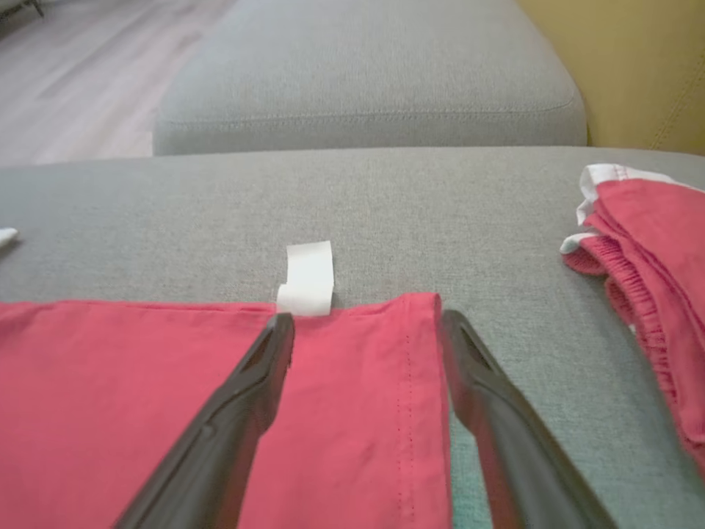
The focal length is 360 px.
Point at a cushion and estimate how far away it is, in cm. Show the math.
Position in the image: (316, 74)
Opposite edges: (175, 78), (564, 68)
Size in pixels = √((564 - 175)² + (78 - 68)²) = 389 px
Real size ≈ 49.8 cm
Distance from the camera = focal length × real size / size in pixels = 360 × 49.8 / 389 = 46.1 cm
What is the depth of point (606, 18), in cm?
41.1
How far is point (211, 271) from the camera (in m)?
0.202
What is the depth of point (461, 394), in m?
0.087
